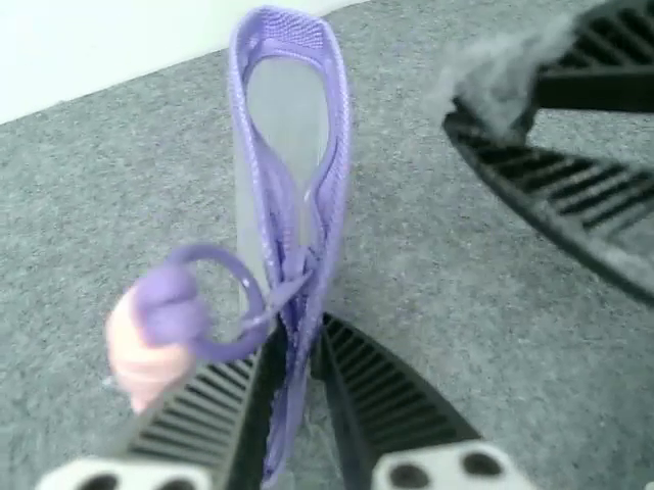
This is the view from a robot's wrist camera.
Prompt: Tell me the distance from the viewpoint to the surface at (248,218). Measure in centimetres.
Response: 37.1 centimetres

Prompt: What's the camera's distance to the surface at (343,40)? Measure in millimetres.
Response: 488 millimetres

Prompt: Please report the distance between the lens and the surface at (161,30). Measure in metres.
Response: 0.438 metres

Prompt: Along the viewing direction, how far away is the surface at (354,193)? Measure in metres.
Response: 0.385 metres

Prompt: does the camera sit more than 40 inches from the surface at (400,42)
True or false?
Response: false

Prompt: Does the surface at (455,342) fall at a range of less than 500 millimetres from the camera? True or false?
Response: true

